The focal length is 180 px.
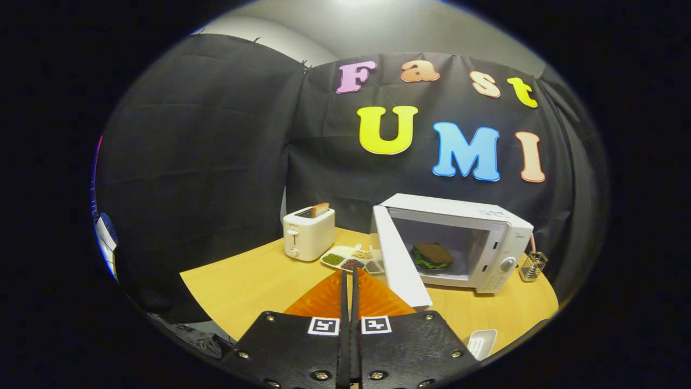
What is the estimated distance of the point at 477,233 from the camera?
39.1 centimetres

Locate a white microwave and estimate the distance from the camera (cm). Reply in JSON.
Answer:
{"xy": [486, 237], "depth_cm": 31.8}

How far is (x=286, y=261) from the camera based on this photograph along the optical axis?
0.493 metres

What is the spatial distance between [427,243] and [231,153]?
0.928 meters

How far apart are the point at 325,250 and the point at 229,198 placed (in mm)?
566

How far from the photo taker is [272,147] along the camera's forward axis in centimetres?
87.4

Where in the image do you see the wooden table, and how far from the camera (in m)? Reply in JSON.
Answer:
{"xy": [253, 281], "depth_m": 0.368}

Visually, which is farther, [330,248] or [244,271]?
[330,248]

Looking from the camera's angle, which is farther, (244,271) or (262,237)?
(262,237)

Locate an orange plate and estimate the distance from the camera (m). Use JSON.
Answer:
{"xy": [324, 300], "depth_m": 0.092}

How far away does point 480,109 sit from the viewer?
22.81 inches

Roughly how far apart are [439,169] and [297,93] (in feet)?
3.209

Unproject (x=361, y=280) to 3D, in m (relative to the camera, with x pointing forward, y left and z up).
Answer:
(0.121, -0.009, -0.068)

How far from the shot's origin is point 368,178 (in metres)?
0.849

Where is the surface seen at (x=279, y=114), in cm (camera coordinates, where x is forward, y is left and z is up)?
(84.0, 40.7, 57.0)

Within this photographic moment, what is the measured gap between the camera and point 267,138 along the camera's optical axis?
2.717 ft

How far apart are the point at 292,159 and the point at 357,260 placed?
0.764 m

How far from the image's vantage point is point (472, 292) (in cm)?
33.2

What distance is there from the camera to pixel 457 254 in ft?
1.484

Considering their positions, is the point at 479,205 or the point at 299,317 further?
the point at 479,205

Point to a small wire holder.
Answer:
(533,266)

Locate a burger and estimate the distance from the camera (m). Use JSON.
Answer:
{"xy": [432, 255], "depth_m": 0.428}

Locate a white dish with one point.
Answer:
(481, 342)
